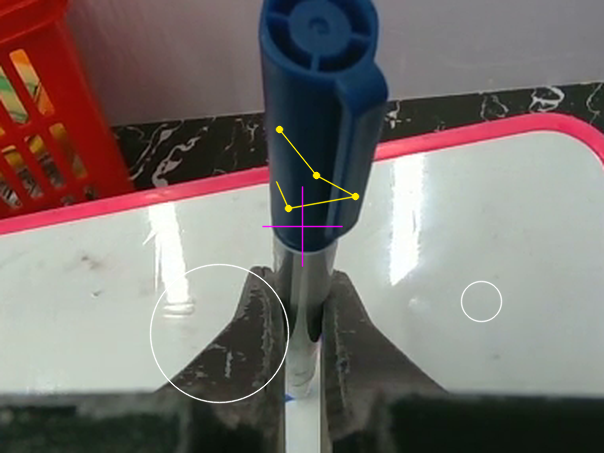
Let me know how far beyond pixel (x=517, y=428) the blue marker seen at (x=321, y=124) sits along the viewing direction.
1.2 inches.
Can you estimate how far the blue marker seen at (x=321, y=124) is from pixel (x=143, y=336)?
6.7 inches.
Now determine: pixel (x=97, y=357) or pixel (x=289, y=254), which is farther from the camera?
Pixel (x=97, y=357).
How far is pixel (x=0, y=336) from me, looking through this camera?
9.1 inches.
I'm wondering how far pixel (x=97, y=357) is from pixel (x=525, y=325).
5.7 inches.
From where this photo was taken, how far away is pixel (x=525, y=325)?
7.5 inches.
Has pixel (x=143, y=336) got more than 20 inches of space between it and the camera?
No.
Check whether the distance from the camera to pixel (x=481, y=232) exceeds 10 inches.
No.
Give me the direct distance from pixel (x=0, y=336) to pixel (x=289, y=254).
6.8 inches.
